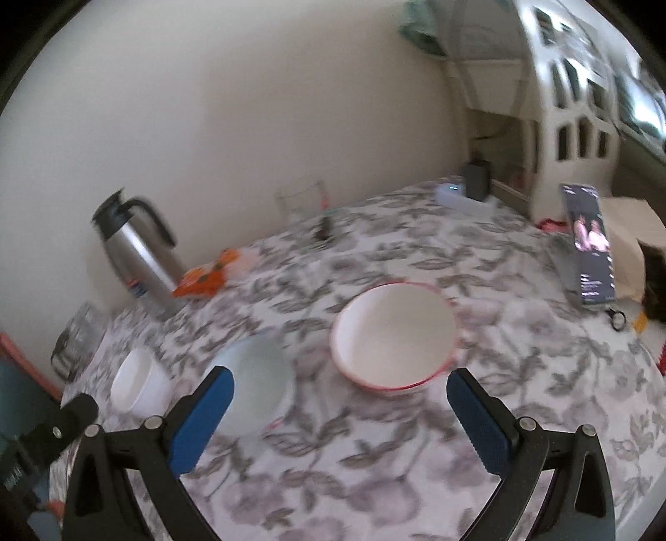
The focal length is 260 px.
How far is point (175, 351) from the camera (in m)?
0.374
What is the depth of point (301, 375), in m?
0.282
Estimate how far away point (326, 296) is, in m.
0.360
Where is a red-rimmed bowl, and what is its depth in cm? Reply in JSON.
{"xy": [393, 341], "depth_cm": 27.7}
